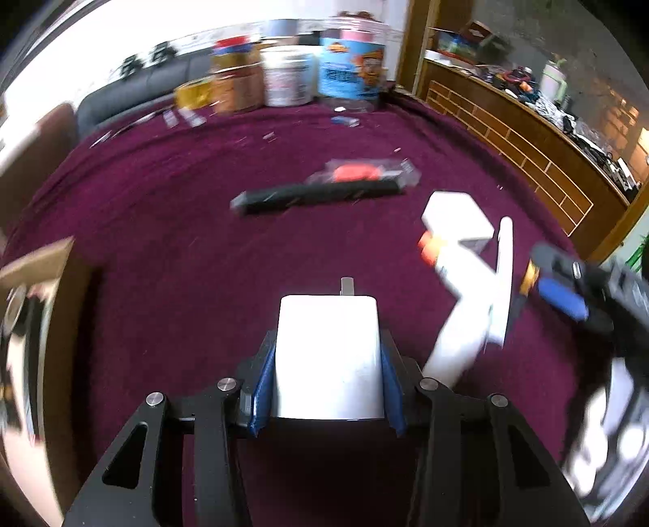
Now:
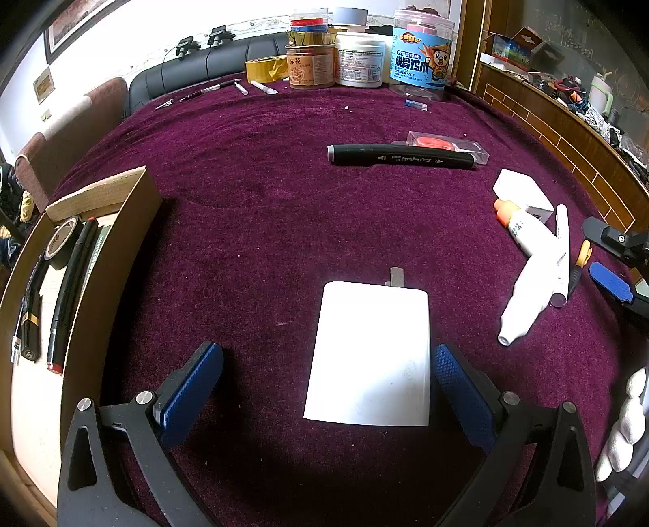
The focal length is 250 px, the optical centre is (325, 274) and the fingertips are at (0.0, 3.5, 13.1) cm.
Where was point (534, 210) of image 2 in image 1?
[467, 242]
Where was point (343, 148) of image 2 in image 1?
[251, 199]
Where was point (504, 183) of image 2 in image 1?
[433, 212]
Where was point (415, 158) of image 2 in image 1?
[332, 195]
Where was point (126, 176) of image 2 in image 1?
[56, 253]
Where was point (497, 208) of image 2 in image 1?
[423, 245]
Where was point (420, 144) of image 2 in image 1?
[338, 179]
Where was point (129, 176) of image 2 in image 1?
[58, 253]
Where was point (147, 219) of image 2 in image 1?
[82, 294]
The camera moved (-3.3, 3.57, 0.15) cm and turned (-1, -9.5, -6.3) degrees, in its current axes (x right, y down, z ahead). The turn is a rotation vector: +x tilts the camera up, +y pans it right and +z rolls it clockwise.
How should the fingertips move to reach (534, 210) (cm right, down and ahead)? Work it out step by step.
Same point in image 1: (467, 242)
Lens distortion: too large to triangulate
Estimated depth ~ 14.5 cm
Right of the camera ~ 17.1 cm
Down from the camera ~ -5.2 cm
From the fingertips = (right, down, depth) - fingertips = (17.1, -5.2, 14.5) - (0.0, 3.5, 13.1) = (17.1, -8.7, 1.4) cm
If I closed now, would that point be between the fingertips? no
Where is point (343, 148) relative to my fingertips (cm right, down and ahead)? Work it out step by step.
Same point in image 1: (251, 199)
Lens distortion: too large to triangulate
Estimated depth ~ 18.4 cm
Right of the camera ~ 1.5 cm
Down from the camera ~ -10.2 cm
From the fingertips = (right, down, depth) - fingertips = (1.5, -10.2, 18.4) - (0.0, 3.5, 13.1) = (1.5, -13.7, 5.3) cm
If I closed now, would that point be between the fingertips? no
